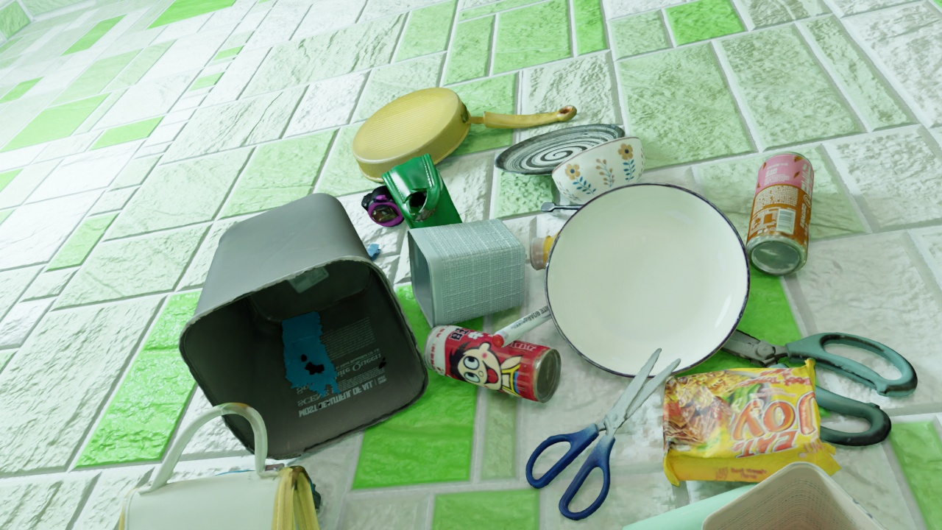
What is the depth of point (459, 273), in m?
0.703
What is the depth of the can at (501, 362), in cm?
67.6
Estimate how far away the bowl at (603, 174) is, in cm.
82.1
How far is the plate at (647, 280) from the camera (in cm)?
66.2
